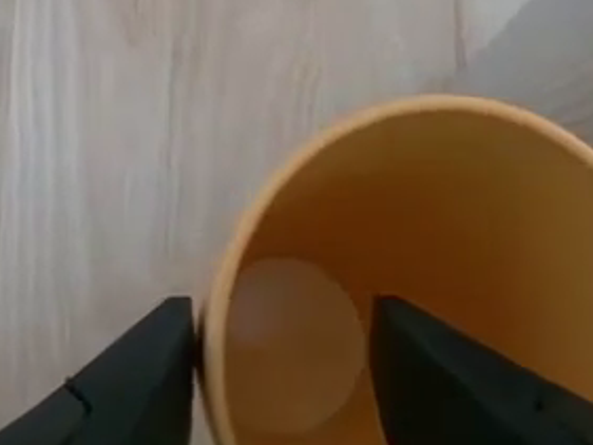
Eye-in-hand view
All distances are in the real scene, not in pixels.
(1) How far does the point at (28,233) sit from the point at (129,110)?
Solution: A straight line from the point at (129,110) to the point at (28,233) would be 0.047 m long.
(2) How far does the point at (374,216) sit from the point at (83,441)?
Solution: A straight line from the point at (83,441) to the point at (374,216) would be 0.097 m long.
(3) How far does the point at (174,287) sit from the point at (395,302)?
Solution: A straight line from the point at (395,302) to the point at (174,287) would be 0.104 m long.
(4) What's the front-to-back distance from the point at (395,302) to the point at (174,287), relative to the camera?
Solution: Relative to the point at (395,302), the point at (174,287) is further back by 0.091 m.
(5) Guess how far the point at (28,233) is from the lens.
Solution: The point at (28,233) is at a depth of 0.186 m.
